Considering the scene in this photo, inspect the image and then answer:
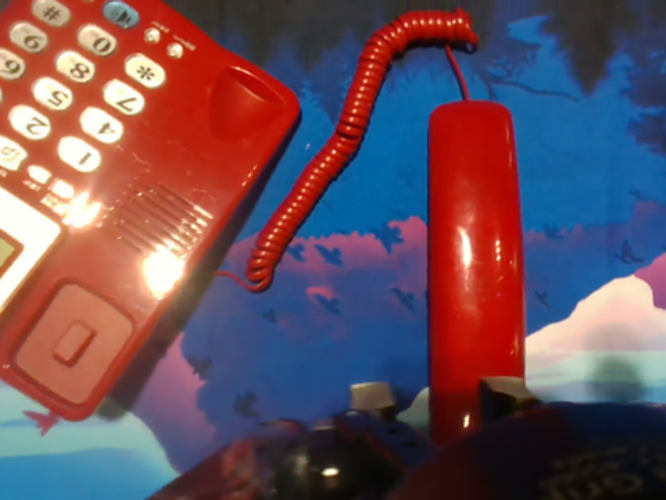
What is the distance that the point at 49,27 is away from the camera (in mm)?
333

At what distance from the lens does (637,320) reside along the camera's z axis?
1.173 feet

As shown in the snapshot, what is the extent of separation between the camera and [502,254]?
1.053ft

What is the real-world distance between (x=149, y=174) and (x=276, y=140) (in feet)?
0.23

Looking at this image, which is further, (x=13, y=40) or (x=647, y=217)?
(x=647, y=217)

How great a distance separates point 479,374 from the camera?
32.0 cm

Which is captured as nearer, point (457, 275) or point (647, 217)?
point (457, 275)

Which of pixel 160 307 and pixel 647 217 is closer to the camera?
pixel 160 307

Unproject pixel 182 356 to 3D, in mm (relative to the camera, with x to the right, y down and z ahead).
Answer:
(-86, 61, 358)

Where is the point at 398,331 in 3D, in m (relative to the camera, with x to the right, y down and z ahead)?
(0.038, 0.046, 0.358)

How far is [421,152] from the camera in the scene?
36.3 centimetres

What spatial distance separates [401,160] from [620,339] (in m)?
0.16

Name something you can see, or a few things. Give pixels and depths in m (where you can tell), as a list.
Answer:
- handset (472, 250): 0.321 m
- coiled cord (332, 165)

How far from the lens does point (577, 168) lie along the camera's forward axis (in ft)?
1.19

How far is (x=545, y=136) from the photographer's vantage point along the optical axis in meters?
0.36

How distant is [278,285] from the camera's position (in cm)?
36.0

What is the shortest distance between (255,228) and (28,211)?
4.62 inches

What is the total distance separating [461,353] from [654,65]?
20.1 centimetres
